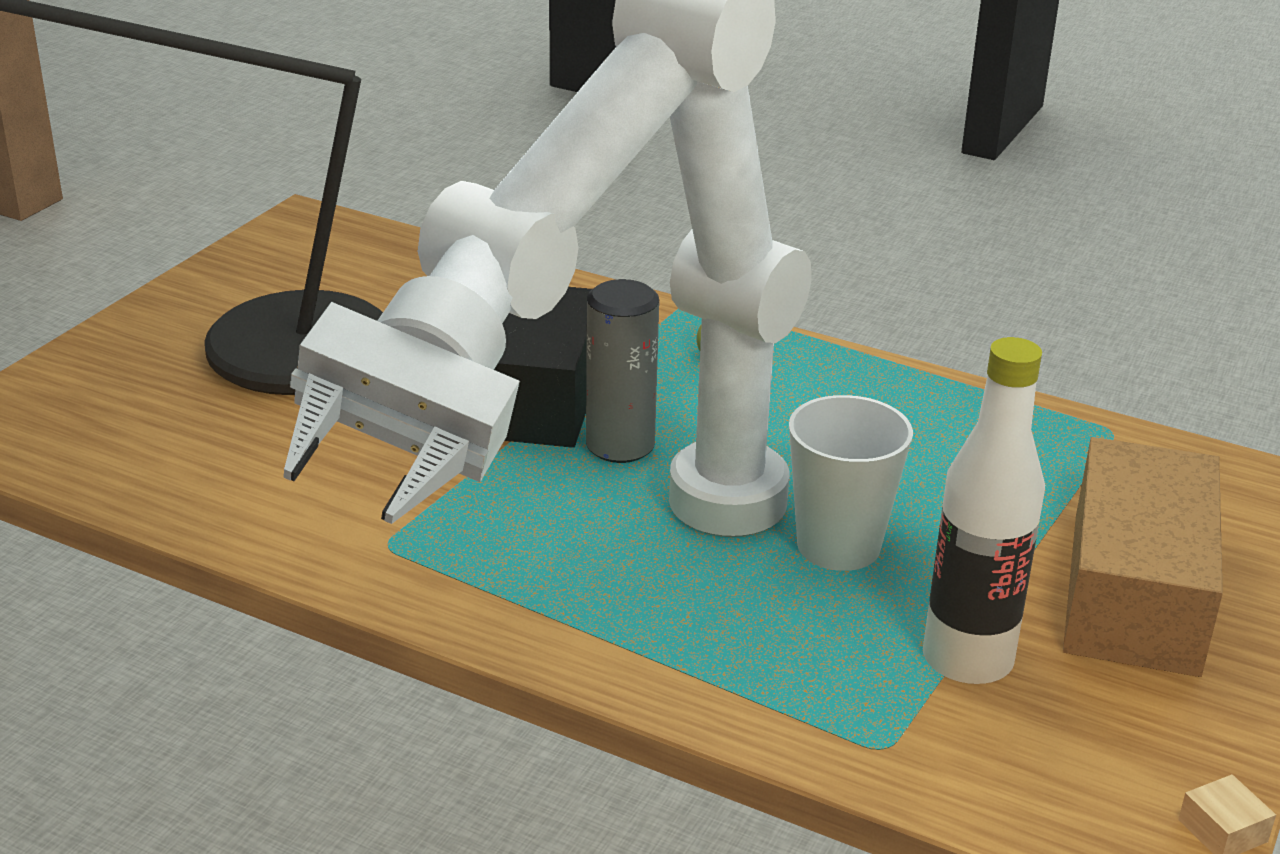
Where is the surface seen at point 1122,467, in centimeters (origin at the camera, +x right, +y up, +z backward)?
(33.5, -2.8, -122.8)

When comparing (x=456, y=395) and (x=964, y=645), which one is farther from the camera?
(x=964, y=645)

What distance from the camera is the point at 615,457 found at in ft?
4.386

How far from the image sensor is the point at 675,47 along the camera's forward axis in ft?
3.351

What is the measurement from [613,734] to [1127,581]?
0.341m

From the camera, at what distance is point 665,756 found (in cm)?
109.3

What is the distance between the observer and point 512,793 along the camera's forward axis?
2.283 metres

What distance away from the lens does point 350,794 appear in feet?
7.465

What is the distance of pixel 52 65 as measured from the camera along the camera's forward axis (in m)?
4.380

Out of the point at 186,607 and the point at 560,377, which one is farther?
the point at 186,607

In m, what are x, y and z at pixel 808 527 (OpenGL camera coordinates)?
(0.117, -0.070, -1.226)

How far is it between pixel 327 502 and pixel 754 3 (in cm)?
50.0

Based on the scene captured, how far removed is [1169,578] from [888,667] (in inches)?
7.35

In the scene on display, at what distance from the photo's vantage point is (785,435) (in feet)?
4.534

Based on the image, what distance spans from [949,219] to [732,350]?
2.647m

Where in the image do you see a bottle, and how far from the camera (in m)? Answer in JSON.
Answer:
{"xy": [988, 527], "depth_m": 1.072}

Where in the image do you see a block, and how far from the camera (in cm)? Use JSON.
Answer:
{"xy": [1226, 816], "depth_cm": 101.2}

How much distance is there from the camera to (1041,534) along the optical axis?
1.278 m

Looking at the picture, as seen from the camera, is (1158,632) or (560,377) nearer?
(1158,632)
